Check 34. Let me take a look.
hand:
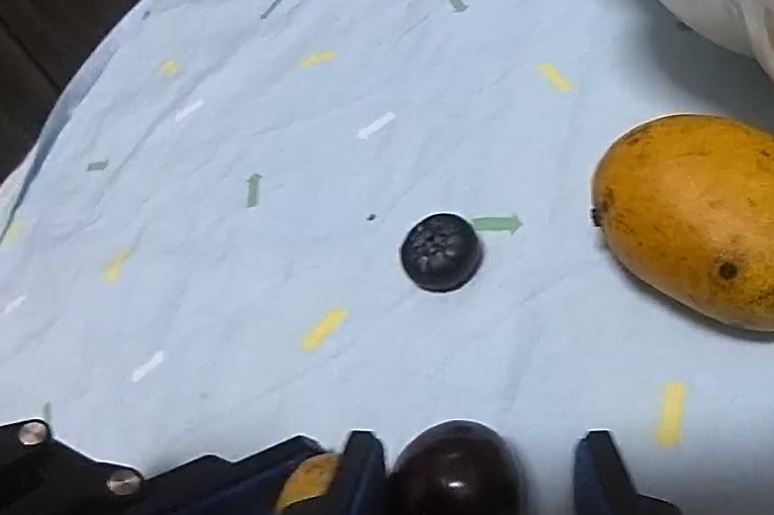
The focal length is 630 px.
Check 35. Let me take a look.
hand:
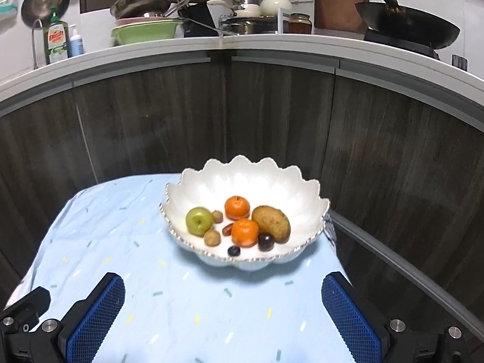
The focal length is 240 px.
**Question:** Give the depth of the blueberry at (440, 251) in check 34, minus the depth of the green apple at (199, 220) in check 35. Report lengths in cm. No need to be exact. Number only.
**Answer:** -23

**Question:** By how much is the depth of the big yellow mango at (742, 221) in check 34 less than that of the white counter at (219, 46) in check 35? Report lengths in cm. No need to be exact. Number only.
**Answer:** 47

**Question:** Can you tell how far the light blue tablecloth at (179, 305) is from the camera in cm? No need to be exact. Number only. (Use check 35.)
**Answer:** 31

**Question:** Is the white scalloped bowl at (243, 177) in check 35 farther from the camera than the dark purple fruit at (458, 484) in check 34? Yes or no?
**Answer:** Yes

